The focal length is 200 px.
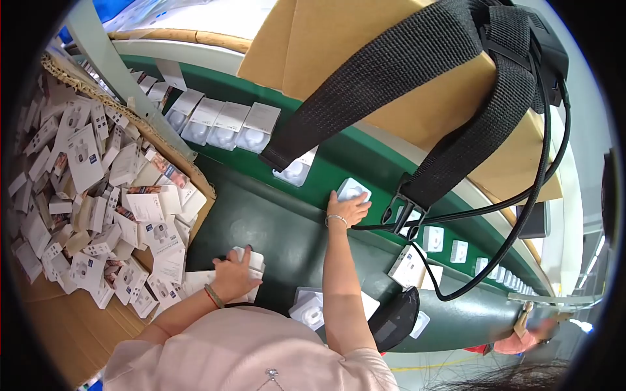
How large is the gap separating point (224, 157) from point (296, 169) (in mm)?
209

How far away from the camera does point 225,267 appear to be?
388 millimetres

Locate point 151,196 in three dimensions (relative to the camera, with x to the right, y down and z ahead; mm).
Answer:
(-356, -1, 342)

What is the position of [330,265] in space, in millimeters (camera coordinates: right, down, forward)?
(38, 141, 395)

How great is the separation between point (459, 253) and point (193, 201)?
93.4 cm

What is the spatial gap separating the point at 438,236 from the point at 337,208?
41.6cm

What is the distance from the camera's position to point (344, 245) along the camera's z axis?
423 millimetres

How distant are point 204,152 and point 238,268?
343 mm

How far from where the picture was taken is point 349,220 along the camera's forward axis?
1.681 ft

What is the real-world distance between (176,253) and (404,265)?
63.8cm

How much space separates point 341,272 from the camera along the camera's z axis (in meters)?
0.372

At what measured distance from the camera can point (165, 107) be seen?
49.8 centimetres

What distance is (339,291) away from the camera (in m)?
0.334

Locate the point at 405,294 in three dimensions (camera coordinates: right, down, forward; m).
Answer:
(0.301, 0.311, 0.536)

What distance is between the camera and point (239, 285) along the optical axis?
1.241 ft

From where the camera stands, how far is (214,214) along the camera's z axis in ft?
1.664

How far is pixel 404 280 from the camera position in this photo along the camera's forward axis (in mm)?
545
